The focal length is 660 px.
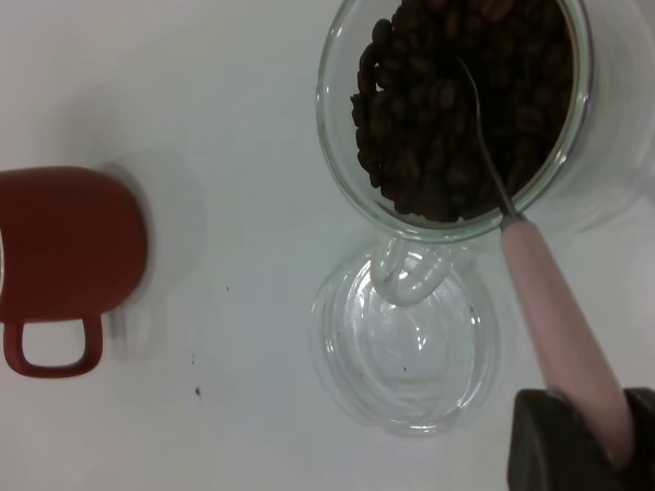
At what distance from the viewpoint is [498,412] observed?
0.883ft

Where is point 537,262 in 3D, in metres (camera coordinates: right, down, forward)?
(0.047, 0.004, 0.149)

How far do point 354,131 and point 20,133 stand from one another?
363 millimetres

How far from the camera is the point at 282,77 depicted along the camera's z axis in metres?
0.33

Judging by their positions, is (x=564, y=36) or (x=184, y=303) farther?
(x=184, y=303)

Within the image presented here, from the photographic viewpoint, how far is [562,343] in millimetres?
128

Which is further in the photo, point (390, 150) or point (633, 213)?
point (633, 213)

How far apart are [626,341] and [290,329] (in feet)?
0.52

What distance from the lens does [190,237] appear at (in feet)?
1.25

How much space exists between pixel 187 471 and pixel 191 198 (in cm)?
16.3

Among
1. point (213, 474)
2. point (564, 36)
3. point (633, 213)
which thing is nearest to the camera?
point (564, 36)

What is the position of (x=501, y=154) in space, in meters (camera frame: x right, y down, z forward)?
(0.052, -0.027, 0.202)

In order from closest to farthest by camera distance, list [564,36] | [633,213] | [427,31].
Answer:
[564,36]
[427,31]
[633,213]

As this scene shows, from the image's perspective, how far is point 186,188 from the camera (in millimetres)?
380

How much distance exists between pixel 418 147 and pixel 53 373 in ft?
0.94

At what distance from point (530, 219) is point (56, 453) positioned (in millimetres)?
400

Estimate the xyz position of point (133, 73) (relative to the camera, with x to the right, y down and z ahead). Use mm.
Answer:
(-116, -103, 404)

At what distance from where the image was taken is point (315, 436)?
331 mm

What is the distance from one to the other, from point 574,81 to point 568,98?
0.047ft

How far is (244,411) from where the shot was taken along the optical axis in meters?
0.36

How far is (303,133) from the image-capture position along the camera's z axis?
0.32m

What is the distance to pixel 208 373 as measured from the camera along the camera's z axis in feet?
1.24

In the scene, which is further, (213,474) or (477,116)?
(213,474)
